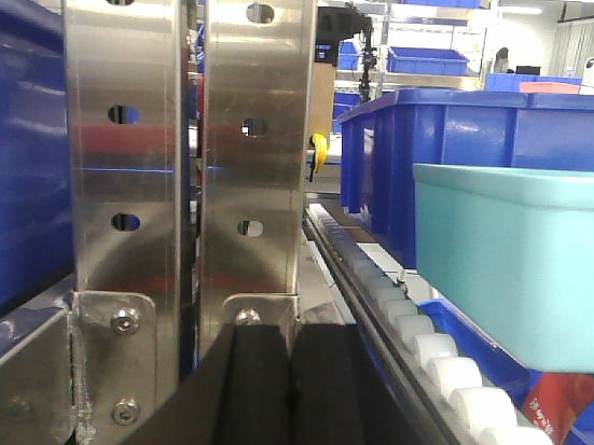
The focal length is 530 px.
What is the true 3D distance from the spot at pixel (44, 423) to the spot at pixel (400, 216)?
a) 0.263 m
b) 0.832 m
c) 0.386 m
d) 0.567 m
c)
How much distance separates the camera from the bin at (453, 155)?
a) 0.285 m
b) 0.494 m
b)
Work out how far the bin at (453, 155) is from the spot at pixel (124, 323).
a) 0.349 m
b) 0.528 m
a)
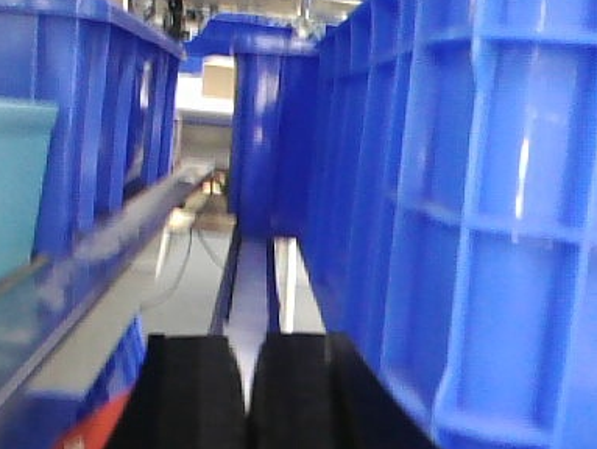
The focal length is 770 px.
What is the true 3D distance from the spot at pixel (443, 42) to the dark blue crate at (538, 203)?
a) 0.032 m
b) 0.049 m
b)
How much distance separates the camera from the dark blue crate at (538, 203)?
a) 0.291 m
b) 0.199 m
b)
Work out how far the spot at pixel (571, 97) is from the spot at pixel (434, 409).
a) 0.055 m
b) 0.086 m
b)
